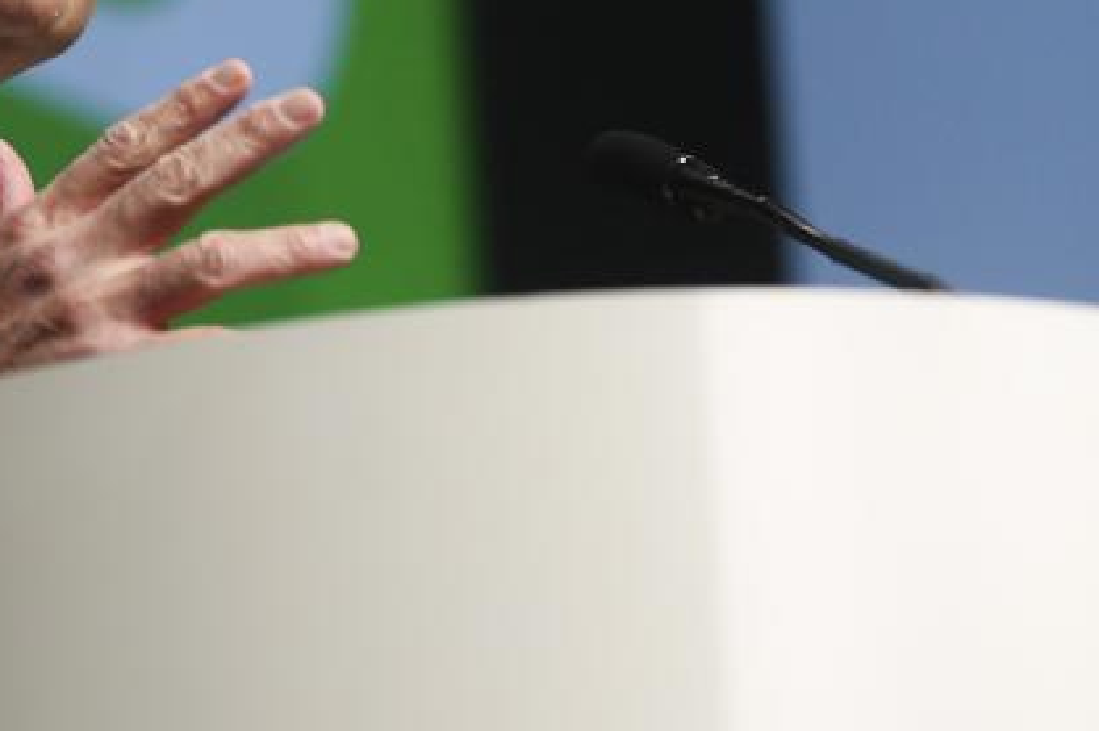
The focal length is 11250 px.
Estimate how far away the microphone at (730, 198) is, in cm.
369.0
